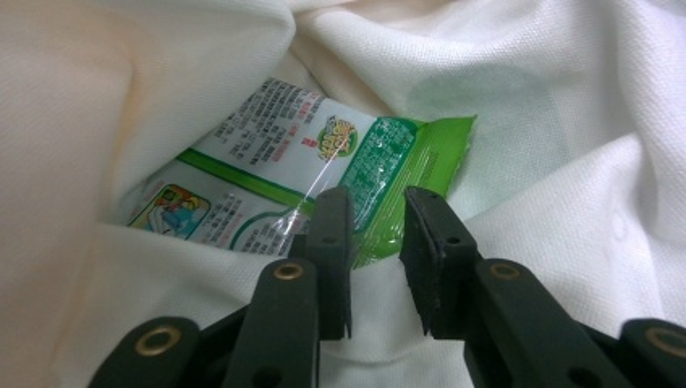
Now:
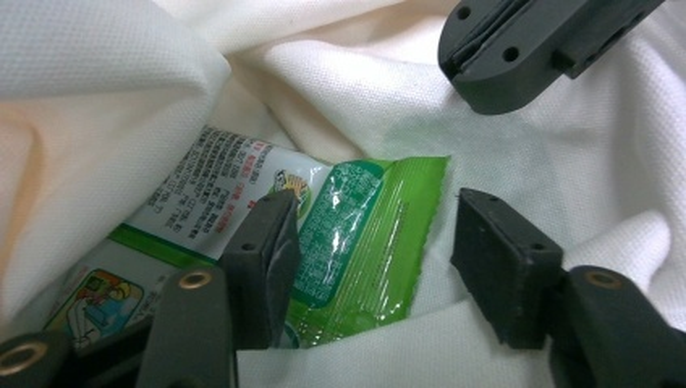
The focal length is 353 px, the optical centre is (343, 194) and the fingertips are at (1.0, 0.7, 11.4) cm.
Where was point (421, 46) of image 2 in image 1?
[439, 24]
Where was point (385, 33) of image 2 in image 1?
[410, 15]
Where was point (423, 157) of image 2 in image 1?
[452, 118]
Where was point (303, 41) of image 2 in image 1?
[343, 13]
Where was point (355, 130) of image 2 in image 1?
[382, 90]
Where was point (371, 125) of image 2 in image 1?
[395, 86]
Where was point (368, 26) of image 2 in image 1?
[395, 8]
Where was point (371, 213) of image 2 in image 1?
[405, 162]
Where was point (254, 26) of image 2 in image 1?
out of view
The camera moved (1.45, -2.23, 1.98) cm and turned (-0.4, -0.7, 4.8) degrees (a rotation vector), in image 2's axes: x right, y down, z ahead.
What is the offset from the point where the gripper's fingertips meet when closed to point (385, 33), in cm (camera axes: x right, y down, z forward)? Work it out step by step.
Match in image 1: (410, 15)
Lens distortion: small
Without the rotation = (410, 15) rotated by (0.4, 0.7, -4.8) degrees = (399, 6)
Parallax in y = 6 - 33 = -27 px
Pixels from centre = 6 - 194 = -188 px
Depth = (focal length · move down - pixels from centre · move ahead) / parallax = (353 · (-2.23) - (-188) · 1.98) / (-27) = (-787.19 - (-372.24)) / (-27) = -414.95 / (-27) = 15.4 cm
Right of the camera = (x - centre x) · depth / focal length = (385 - 343) · 15.4 / 353 = 1.8 cm
Down from the camera = (y - centre y) · depth / focal length = (33 - 194) · 15.4 / 353 = -7.0 cm
Offset = (right, down, depth) - fingertips = (1.8, -7.0, 15.4) - (1.0, 0.7, 11.4) = (0.8, -7.7, 4.0) cm
If I closed now, would that point be between the fingertips? no
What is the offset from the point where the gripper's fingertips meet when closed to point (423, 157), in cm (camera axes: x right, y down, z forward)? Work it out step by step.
Match in image 1: (452, 118)
Lens distortion: small
Without the rotation = (452, 118) rotated by (0.4, 0.7, -4.8) degrees = (450, 106)
Parallax in y = 106 - 157 = -51 px
Pixels from centre = 106 - 194 = -88 px
Depth = (focal length · move down - pixels from centre · move ahead) / parallax = (353 · (-2.23) - (-88) · 1.98) / (-51) = (-787.19 - (-174.24)) / (-51) = -612.95 / (-51) = 12.0 cm
Right of the camera = (x - centre x) · depth / focal length = (423 - 343) · 12.0 / 353 = 2.7 cm
Down from the camera = (y - centre y) · depth / focal length = (157 - 194) · 12.0 / 353 = -1.3 cm
Offset = (right, down, depth) - fingertips = (2.7, -1.3, 12.0) - (1.0, 0.7, 11.4) = (1.7, -2.0, 0.6) cm
If I closed now, would that point be between the fingertips? maybe
